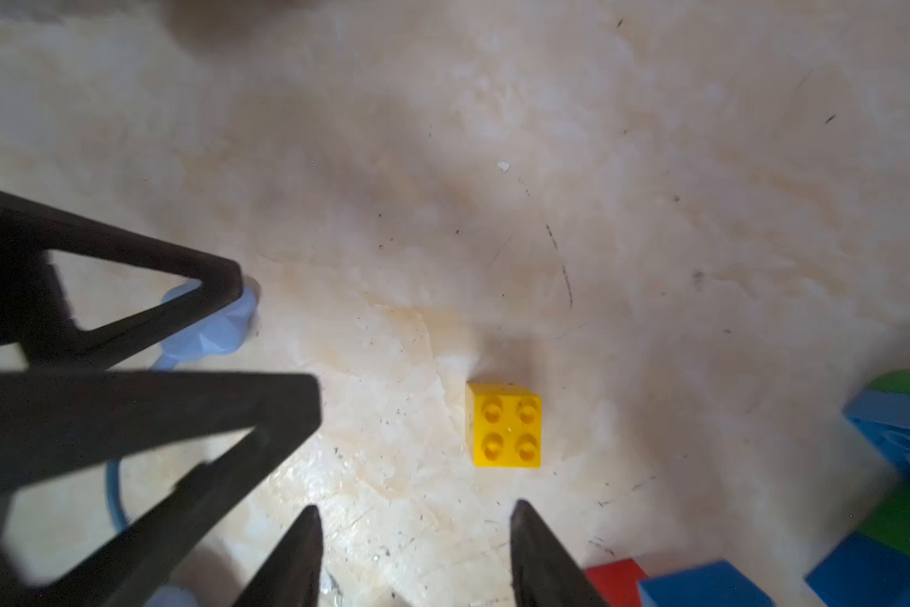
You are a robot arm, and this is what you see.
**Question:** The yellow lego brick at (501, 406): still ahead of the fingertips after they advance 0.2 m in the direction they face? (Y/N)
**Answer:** N

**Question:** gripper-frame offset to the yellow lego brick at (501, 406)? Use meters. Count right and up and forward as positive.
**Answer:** +0.042, -0.022, +0.076

